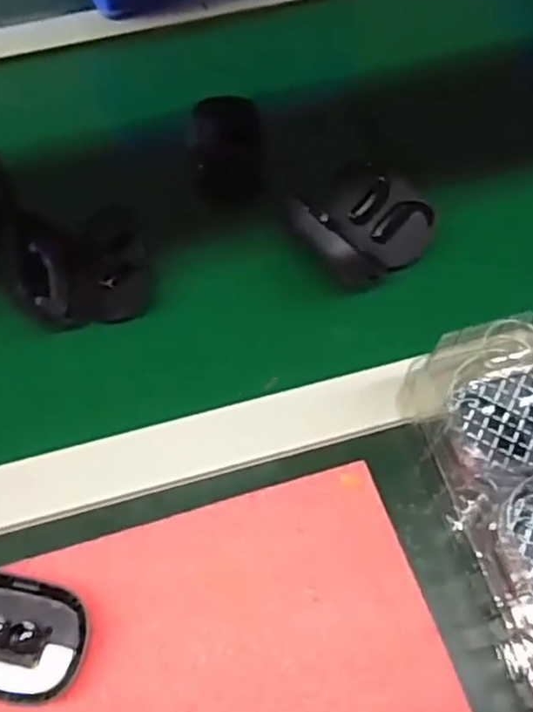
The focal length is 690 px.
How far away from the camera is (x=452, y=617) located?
1.238 feet

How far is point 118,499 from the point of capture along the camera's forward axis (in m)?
0.415

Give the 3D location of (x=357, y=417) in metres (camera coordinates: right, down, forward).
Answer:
(0.057, 0.038, 0.435)

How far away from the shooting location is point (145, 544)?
38.8 centimetres

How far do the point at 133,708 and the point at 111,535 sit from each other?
91mm

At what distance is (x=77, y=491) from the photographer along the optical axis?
41.4cm

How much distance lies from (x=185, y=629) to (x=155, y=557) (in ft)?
0.139

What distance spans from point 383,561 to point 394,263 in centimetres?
21.5

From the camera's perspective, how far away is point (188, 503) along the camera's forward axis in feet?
1.373

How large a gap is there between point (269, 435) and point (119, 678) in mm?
162

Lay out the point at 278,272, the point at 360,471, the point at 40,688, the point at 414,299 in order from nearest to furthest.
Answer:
the point at 40,688 < the point at 360,471 < the point at 278,272 < the point at 414,299

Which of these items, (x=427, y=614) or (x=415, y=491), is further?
(x=415, y=491)

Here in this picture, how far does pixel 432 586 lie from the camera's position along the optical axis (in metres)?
0.385

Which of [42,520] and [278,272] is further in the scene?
[278,272]

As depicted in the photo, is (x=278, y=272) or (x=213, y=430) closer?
(x=213, y=430)

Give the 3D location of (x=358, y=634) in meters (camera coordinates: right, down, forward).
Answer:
(0.048, 0.146, 0.364)

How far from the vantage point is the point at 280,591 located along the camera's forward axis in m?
0.376

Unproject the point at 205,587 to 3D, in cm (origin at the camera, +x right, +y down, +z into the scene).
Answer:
(-3.3, 12.7, 37.6)

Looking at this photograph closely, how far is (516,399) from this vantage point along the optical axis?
0.408 metres

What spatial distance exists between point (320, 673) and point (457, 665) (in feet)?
0.242

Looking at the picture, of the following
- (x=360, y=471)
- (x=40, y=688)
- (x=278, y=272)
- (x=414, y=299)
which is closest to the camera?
(x=40, y=688)

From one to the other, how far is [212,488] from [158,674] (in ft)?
0.361

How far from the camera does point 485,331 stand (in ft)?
1.319
